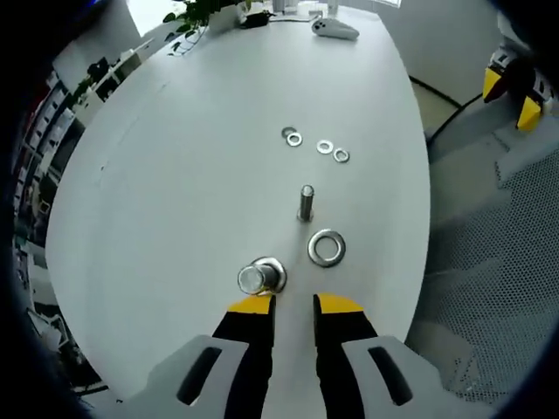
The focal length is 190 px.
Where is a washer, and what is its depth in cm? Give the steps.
Position in the image: (327, 262)
Endpoints: (309, 257), (344, 239)
Size in the image = sqrt((344 - 309)^2 + (257 - 239)^2) = 39 px
Physical size ≈ 3.8 cm
Depth = focal length * physical size / size in the image = 190 * 3.8 / 39 = 18.5 cm
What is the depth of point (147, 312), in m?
0.158
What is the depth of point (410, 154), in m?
0.207
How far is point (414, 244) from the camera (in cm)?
17.2
